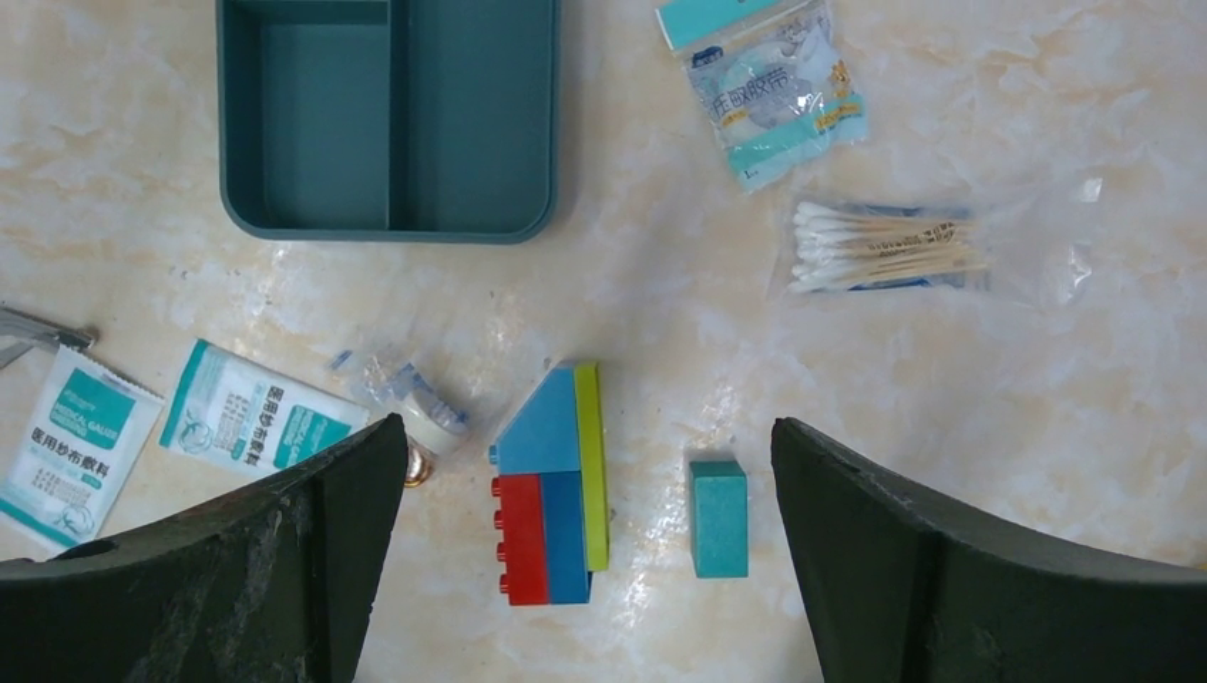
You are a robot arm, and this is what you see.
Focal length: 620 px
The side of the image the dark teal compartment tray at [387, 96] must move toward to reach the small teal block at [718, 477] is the right.
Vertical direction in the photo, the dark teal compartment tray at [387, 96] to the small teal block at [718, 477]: down.
